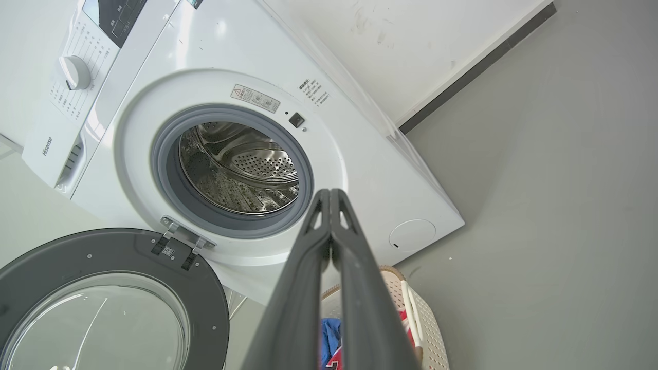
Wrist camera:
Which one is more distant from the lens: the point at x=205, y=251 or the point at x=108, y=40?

point at x=205, y=251

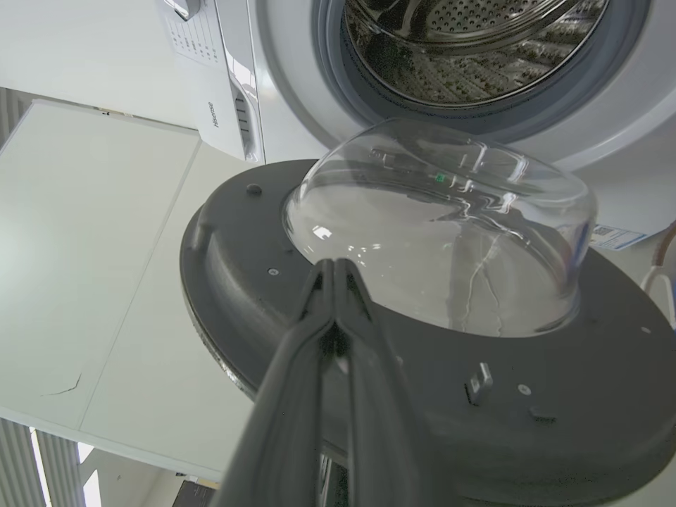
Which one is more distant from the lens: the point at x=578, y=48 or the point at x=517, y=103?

point at x=517, y=103

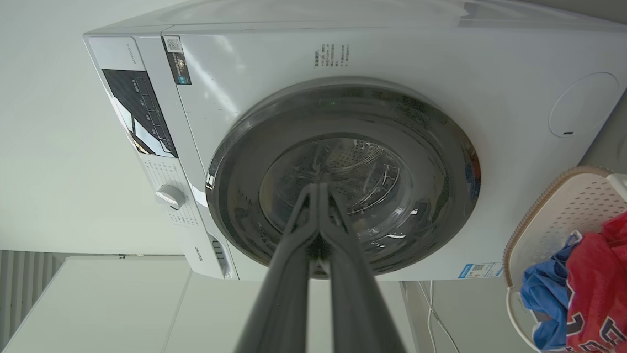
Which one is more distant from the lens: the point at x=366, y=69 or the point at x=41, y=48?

point at x=41, y=48

